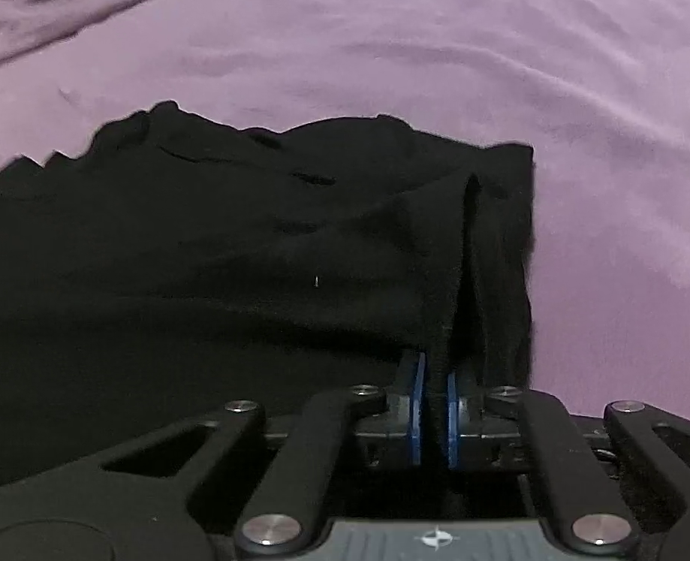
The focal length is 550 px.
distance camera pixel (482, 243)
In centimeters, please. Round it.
16 cm

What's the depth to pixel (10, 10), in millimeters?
619 mm

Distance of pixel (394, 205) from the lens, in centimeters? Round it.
19 cm

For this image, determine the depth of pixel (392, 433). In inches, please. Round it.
4 in

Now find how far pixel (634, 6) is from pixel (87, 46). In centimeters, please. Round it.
54 cm

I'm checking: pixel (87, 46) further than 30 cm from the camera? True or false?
true

